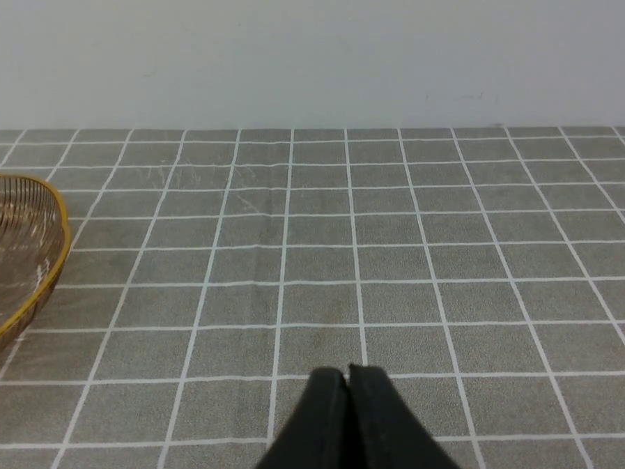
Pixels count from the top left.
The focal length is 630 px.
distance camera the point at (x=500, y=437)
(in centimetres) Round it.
32 cm
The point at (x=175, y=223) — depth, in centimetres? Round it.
48 cm
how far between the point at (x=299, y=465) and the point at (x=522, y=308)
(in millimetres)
343 mm
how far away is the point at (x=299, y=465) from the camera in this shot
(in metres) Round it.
0.08 m
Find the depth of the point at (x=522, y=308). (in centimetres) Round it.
40 cm
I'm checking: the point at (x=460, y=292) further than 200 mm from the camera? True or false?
true
